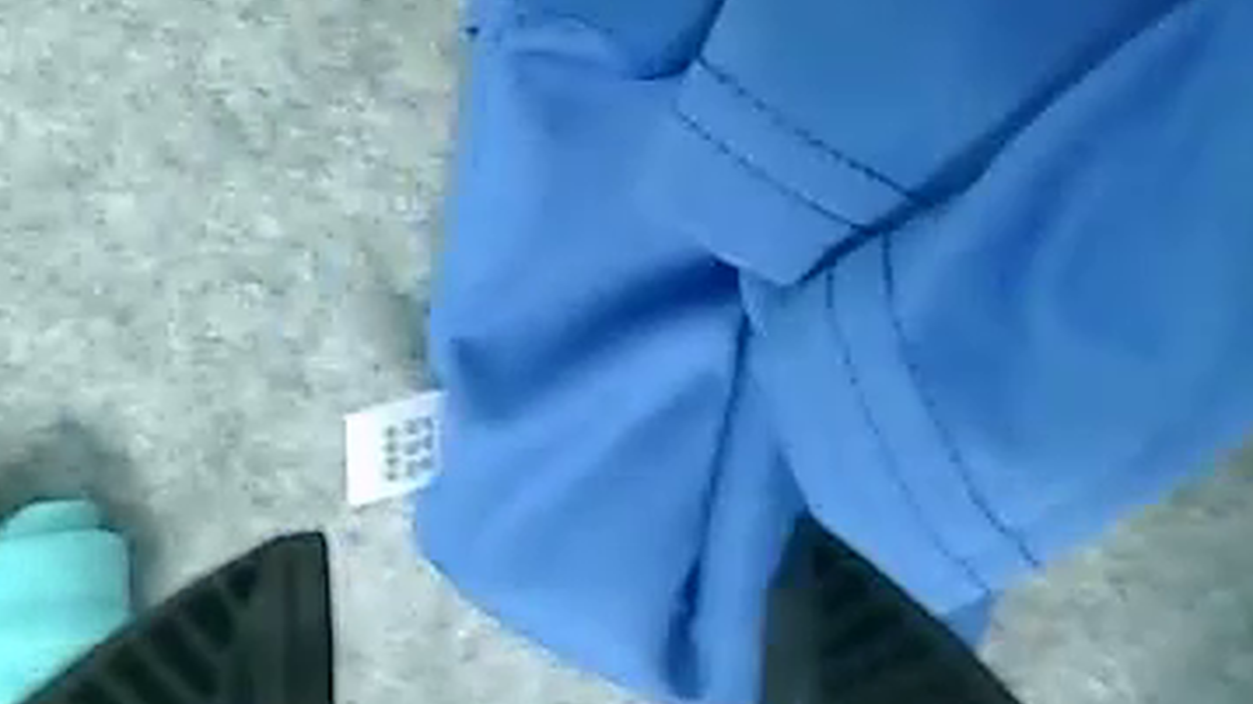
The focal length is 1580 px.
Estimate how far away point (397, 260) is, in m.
0.242
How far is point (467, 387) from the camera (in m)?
0.226
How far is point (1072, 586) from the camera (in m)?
0.231
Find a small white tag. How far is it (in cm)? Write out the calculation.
Location: (386, 439)
Edges: (393, 402), (397, 496)
Size in the image = sqrt((397 - 393)^2 + (496 - 402)^2) = 94 px
Actual size: about 1.5 cm
Depth = focal length * actual size / size in the image = 1580 * 1.5 / 94 = 25.2 cm
